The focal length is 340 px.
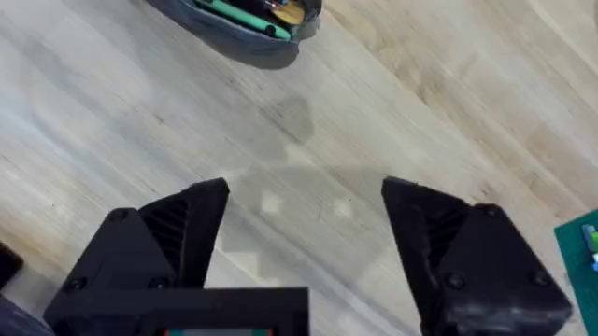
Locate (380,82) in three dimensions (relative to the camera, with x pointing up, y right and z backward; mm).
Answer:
(93, 89, -394)

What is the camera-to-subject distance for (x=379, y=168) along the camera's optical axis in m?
0.397

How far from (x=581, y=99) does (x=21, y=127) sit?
64.2cm

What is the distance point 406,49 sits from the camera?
1.303 feet

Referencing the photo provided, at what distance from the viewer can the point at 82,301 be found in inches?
4.02

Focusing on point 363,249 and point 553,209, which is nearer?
point 363,249

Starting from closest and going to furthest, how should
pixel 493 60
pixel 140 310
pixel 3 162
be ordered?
pixel 140 310, pixel 3 162, pixel 493 60

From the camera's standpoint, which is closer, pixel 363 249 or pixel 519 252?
pixel 519 252

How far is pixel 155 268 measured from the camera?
11.5cm

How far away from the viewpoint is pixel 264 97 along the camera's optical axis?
0.377 m

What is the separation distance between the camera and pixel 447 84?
405 mm

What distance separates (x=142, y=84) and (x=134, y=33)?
0.177ft

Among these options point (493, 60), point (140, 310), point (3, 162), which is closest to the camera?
point (140, 310)

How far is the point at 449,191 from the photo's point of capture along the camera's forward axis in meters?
0.410

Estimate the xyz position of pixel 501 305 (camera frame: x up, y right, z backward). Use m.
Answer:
(-0.041, 0.056, -0.096)

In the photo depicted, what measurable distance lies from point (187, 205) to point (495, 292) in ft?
0.397

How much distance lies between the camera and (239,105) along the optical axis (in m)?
0.374

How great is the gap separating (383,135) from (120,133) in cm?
28.7

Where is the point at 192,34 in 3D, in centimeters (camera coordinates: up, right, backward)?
(13.8, -11.8, -36.5)

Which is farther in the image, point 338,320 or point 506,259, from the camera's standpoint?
point 338,320

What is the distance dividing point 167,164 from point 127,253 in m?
0.259

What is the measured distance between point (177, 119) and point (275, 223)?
15.5 centimetres

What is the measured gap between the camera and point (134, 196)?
0.361 metres
